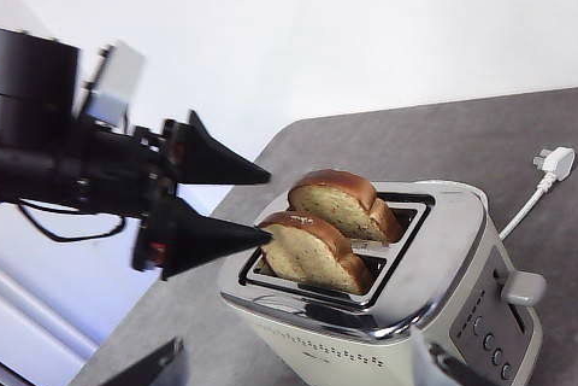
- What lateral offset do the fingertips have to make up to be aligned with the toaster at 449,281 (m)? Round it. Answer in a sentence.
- Compared with the fingertips, the toaster at 449,281 sits off to the side by 0.10 metres right.
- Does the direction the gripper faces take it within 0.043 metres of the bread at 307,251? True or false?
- False.
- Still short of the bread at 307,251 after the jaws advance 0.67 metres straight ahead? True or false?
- False.
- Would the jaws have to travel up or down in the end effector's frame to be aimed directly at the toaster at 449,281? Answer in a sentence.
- In the gripper's frame, the vertical direction toward the toaster at 449,281 is down.
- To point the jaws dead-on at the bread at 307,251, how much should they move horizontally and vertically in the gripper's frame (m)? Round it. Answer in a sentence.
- Aligning the claw with the bread at 307,251 in the tool frame takes 0.01 metres right and 0.09 metres down.
